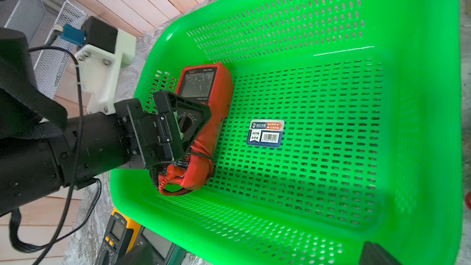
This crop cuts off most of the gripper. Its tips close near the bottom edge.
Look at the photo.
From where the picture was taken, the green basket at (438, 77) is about 5 in away.
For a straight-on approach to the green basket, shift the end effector 4 in to the right and 2 in up.
